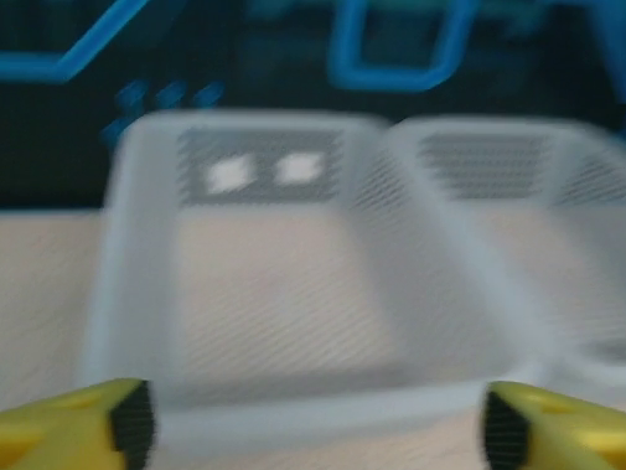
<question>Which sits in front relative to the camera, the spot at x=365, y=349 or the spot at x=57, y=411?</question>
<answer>the spot at x=57, y=411</answer>
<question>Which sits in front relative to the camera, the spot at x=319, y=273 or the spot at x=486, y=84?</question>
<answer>the spot at x=319, y=273</answer>
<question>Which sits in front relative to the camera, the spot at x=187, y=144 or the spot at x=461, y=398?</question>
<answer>the spot at x=461, y=398</answer>
